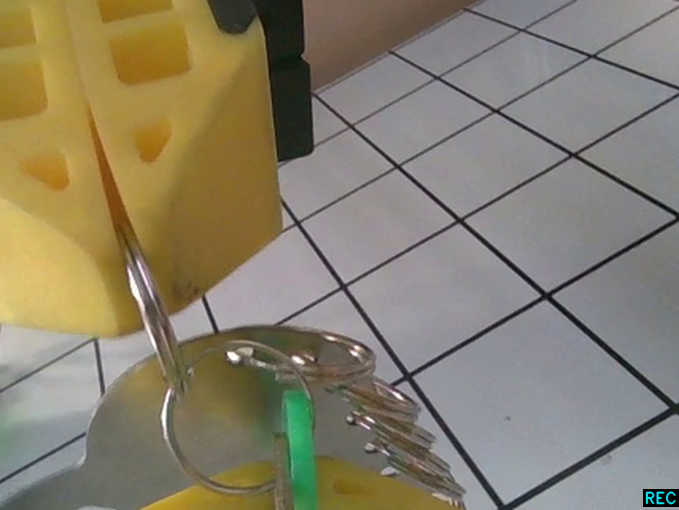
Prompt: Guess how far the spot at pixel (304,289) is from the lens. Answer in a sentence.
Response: The estimated depth of the spot at pixel (304,289) from the camera is 18.9 in.

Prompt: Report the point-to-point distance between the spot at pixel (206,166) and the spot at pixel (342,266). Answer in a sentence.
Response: The distance from the spot at pixel (206,166) to the spot at pixel (342,266) is 16.2 in.

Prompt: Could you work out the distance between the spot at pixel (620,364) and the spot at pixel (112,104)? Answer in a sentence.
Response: The distance of the spot at pixel (620,364) from the spot at pixel (112,104) is about 13.5 in.

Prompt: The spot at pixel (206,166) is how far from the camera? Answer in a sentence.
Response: The distance between the lens and the spot at pixel (206,166) is 2.9 in.

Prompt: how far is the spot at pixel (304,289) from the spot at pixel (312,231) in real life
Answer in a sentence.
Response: The vector from the spot at pixel (312,231) to the spot at pixel (304,289) has a length of 2.6 in.

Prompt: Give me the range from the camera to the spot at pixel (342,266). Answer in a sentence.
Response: From where the picture was taken, the spot at pixel (342,266) is about 19.1 in away.

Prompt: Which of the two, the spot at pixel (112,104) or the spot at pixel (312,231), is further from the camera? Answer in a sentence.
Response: Of the spot at pixel (112,104) and the spot at pixel (312,231), the more distant from the viewpoint is the spot at pixel (312,231).

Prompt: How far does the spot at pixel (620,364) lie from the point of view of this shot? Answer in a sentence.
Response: The depth of the spot at pixel (620,364) is 14.0 in.

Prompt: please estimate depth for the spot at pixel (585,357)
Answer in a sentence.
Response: The camera sees the spot at pixel (585,357) at a depth of 14.4 in.

